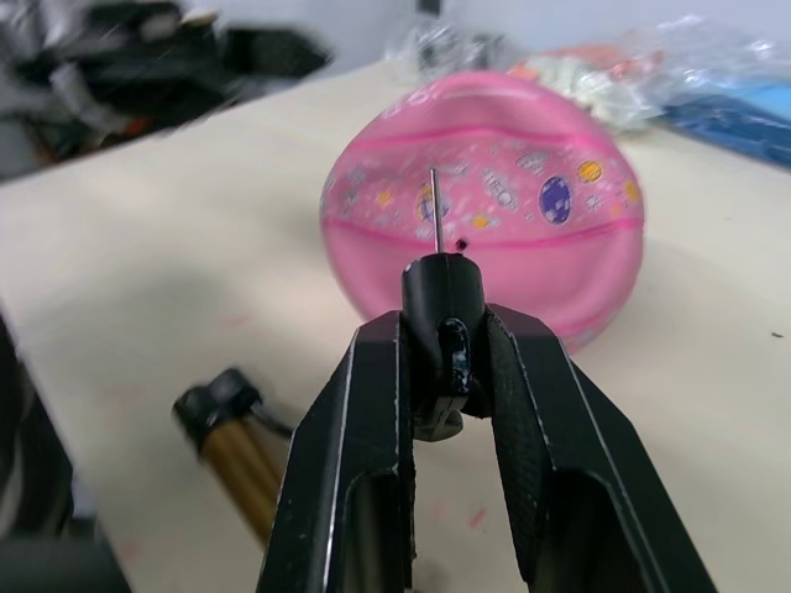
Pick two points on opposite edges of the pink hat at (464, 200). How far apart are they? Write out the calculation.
Real span ~ 16.0 cm
Edges: (329, 178), (641, 229)
Apparent span = sqrt((641 - 329)**2 + (229 - 178)**2) = 316 px
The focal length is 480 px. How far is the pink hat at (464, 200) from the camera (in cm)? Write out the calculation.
Distance from the camera = focal length * real span / apparent span = 480 * 16.0 / 316 = 24.3 cm
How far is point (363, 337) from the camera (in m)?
0.08
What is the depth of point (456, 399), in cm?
8.4
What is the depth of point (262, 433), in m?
0.25
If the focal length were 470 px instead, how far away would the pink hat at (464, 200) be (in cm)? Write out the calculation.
Distance from the camera = focal length * real span / apparent span = 470 * 16.0 / 316 = 23.8 cm
